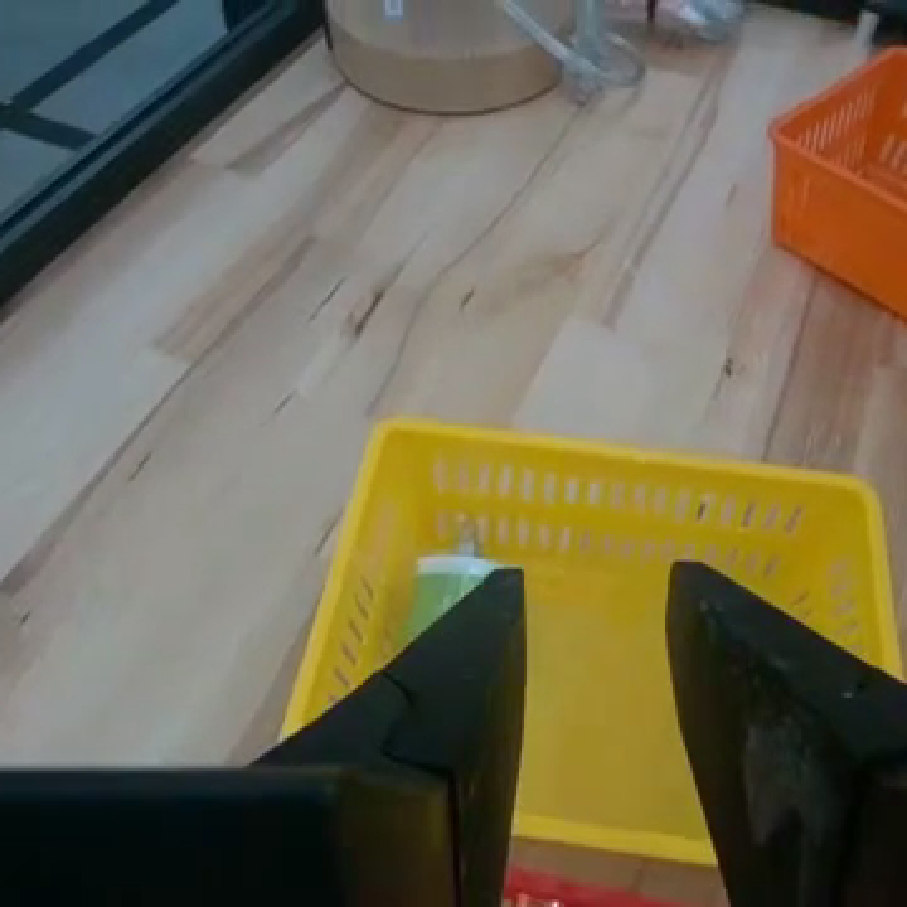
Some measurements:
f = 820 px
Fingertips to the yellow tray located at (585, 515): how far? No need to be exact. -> 0.16 m
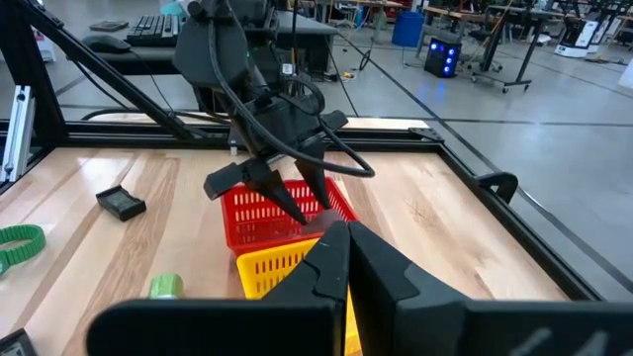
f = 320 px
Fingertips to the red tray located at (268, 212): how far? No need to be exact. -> 0.34 m
